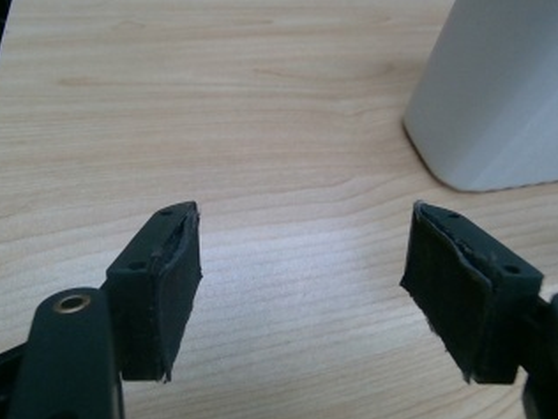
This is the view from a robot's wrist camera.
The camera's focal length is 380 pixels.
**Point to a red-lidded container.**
I can't tell, because I don't see any red-lidded container.

